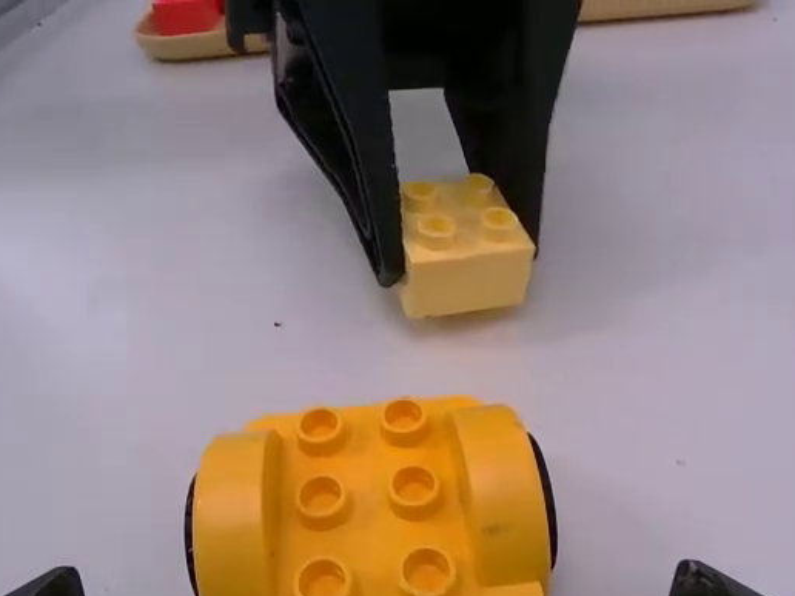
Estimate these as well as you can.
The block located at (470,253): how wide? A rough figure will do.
3 cm
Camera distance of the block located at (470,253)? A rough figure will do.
15 cm
